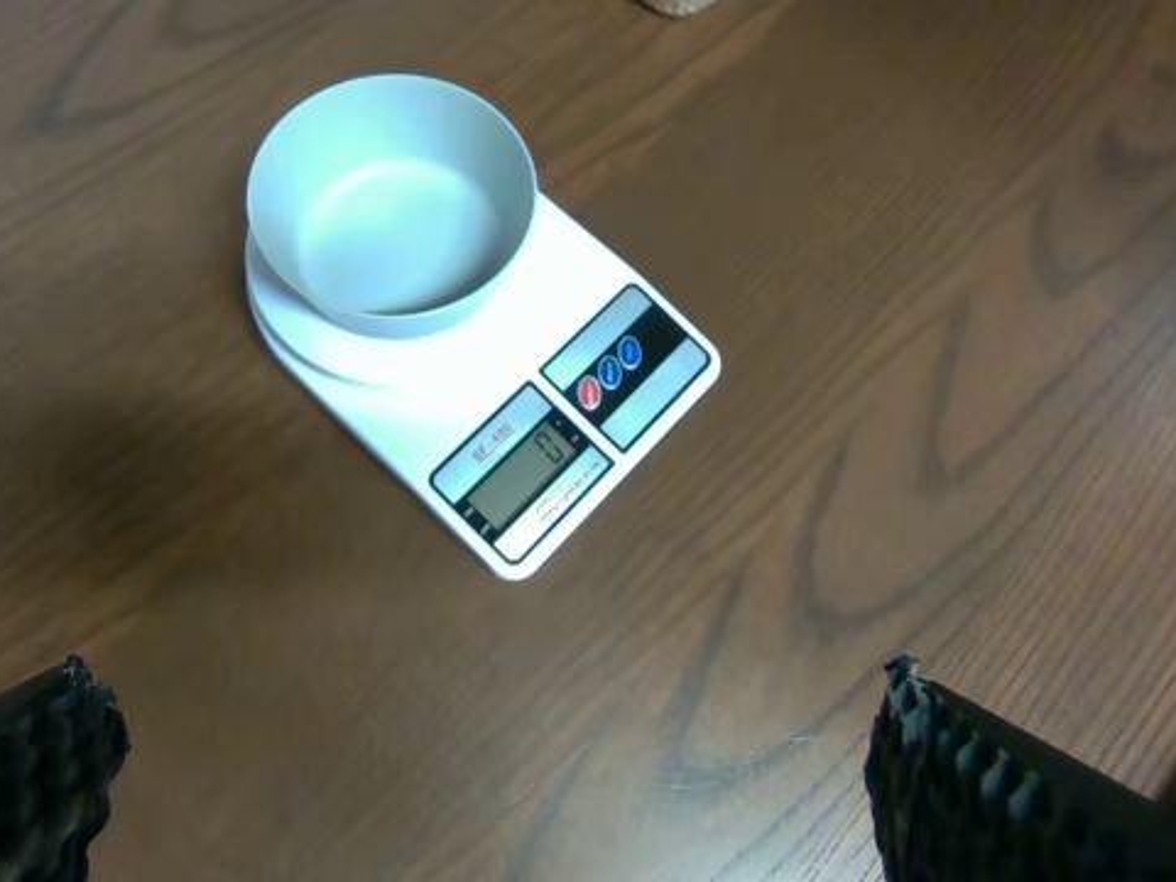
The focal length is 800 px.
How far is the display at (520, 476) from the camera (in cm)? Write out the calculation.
Physical size ~ 5.1 cm
Opposite edges: (483, 514), (561, 436)
Size in pixels = sqrt((561 - 483)**2 + (514 - 436)**2) = 110 px
Distance = focal length * physical size / size in pixels = 800 * 5.1 / 110 = 37.1 cm
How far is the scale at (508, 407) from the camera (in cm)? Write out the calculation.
Physical size ~ 15.2 cm
Opposite edges: (359, 440), (573, 221)
Size in pixels = sqrt((573 - 359)**2 + (440 - 221)**2) = 306 px
Distance = focal length * physical size / size in pixels = 800 * 15.2 / 306 = 39.7 cm
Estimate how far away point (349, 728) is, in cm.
33.9
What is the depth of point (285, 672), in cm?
34.5
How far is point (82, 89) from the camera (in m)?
0.44
